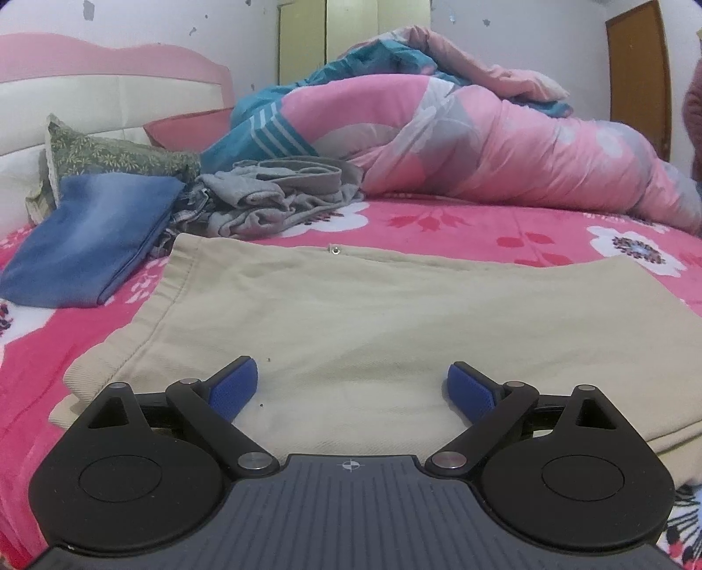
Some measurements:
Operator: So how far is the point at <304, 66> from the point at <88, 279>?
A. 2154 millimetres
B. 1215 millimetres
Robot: A
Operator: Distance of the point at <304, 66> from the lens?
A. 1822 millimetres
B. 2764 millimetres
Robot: A
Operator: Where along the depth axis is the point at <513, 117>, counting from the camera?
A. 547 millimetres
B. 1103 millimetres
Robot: A
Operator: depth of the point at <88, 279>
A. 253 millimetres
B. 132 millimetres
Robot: A
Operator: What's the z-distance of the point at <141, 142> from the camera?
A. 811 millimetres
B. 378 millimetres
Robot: A
